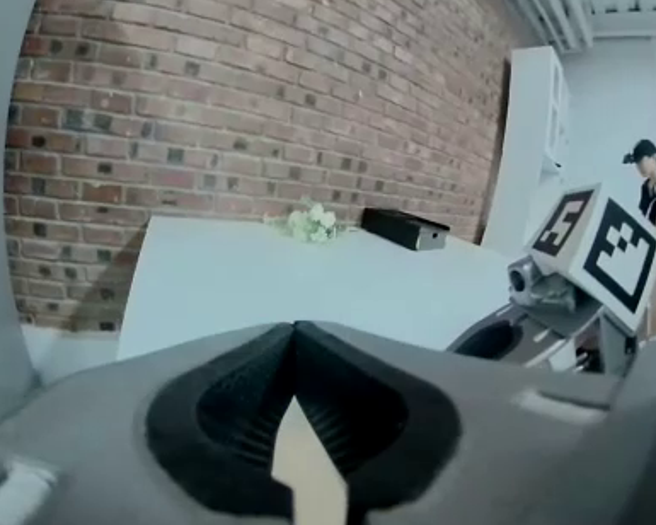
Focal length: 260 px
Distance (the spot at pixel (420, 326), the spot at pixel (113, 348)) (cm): 86.7
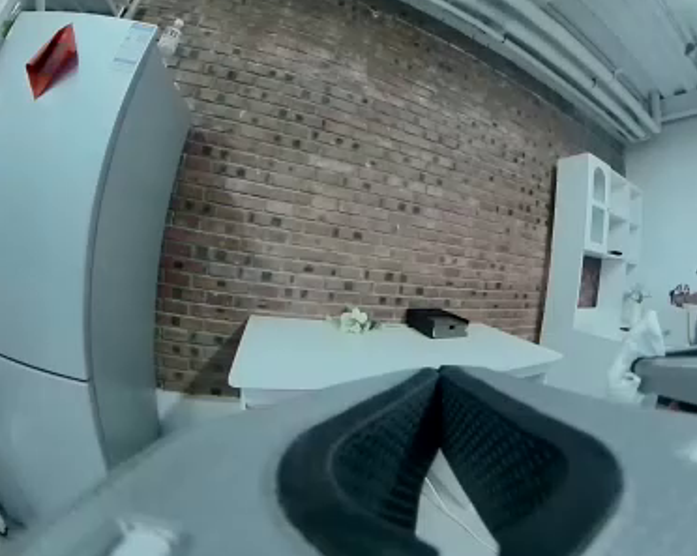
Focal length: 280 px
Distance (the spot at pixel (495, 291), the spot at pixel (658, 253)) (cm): 172.3
